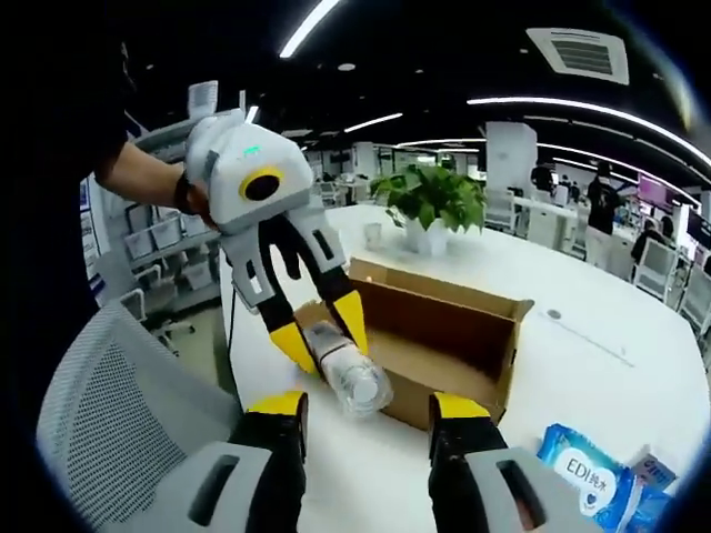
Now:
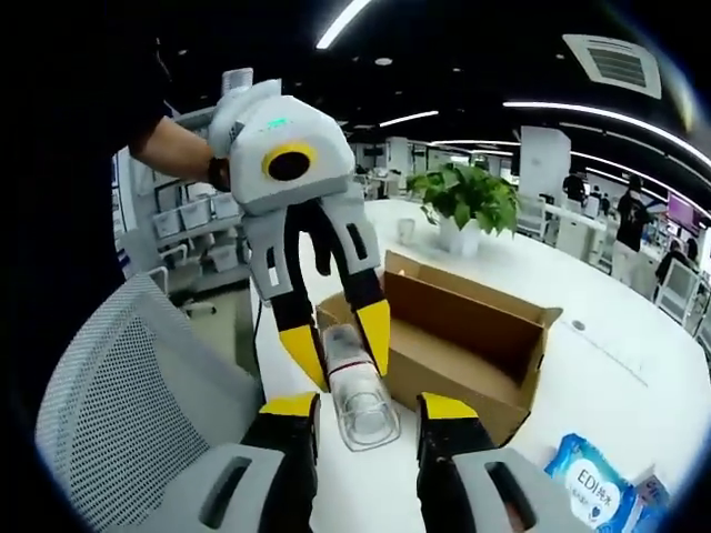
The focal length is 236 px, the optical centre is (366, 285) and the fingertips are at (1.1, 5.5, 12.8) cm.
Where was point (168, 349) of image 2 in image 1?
[144, 372]
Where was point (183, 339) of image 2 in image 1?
[159, 361]
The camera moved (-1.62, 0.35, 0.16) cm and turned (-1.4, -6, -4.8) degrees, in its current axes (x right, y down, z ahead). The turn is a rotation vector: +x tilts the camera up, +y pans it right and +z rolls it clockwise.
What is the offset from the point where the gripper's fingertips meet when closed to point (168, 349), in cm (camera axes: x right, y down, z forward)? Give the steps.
Match in image 1: (144, 372)
Lens distortion: too large to triangulate
Depth ≈ 17.3 cm
Right of the camera ≈ -20.5 cm
Down from the camera ≈ 6.6 cm
Offset = (right, down, depth) − fingertips = (-20.5, 6.6, 17.3) − (1.1, 5.5, 12.8) = (-21.6, 1.1, 4.5) cm
Would closing now pinch that exact spot? no
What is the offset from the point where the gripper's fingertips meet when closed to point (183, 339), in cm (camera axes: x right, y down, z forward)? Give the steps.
Match in image 1: (159, 361)
Lens distortion: too large to triangulate
Depth ≈ 20.1 cm
Right of the camera ≈ -20.5 cm
Down from the camera ≈ 6.1 cm
Offset = (right, down, depth) − fingertips = (-20.5, 6.1, 20.1) − (1.1, 5.5, 12.8) = (-21.6, 0.6, 7.3) cm
Would closing now pinch that exact spot? no
